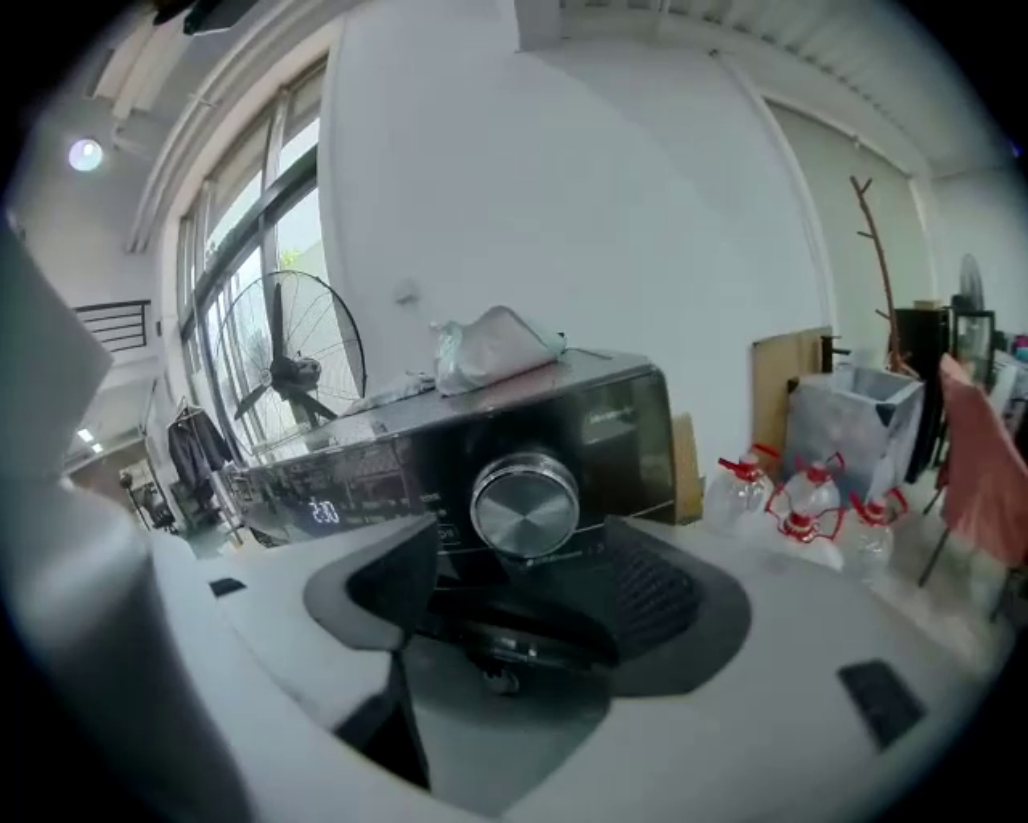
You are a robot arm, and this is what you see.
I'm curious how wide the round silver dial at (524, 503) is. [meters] 0.070 meters
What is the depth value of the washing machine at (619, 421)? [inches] 6.0 inches
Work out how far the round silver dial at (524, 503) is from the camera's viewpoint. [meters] 0.146 meters
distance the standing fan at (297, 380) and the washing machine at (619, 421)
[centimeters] 117.0 centimeters
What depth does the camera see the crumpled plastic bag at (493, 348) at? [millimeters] 278 millimeters
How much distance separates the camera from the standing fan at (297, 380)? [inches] 31.5 inches
